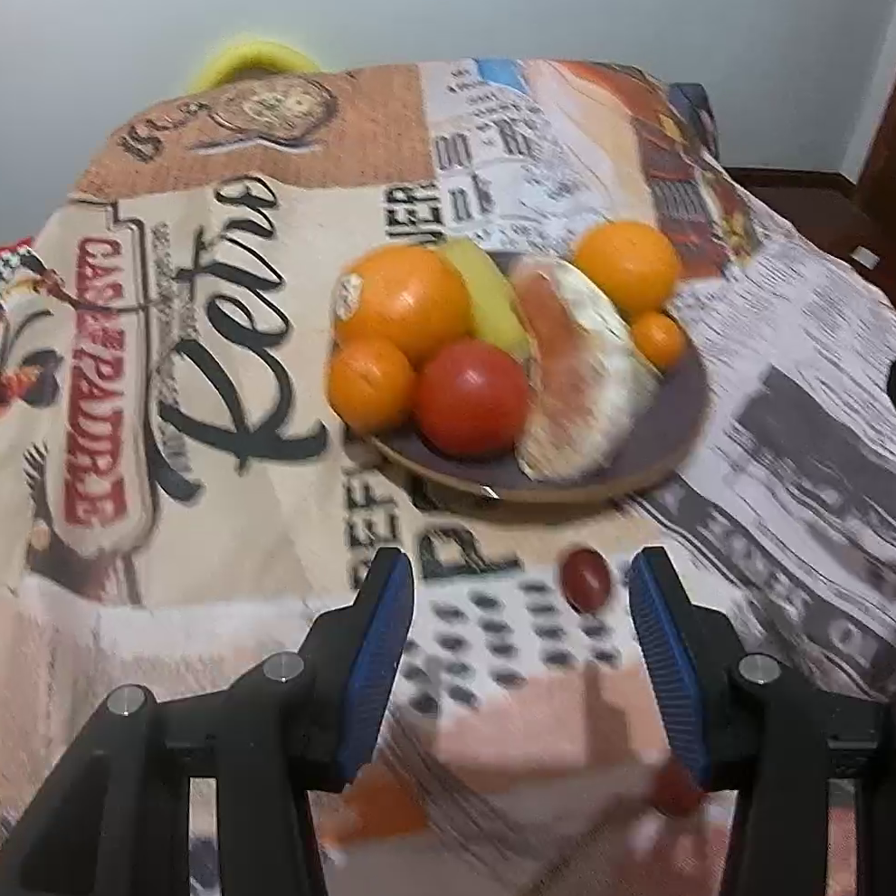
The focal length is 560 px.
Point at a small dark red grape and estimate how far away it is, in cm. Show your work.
Position in the image: (586, 577)
Opposite edges: (586, 548), (586, 614)
Size in pixels = 614 - 548 = 66 px
Real size ~ 2.5 cm
Depth = focal length * real size / size in pixels = 560 * 2.5 / 66 = 21.2 cm
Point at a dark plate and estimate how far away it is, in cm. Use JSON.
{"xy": [671, 422], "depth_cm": 26.6}
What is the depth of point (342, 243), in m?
0.36
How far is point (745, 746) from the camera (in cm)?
6.4
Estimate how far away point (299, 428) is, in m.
0.25
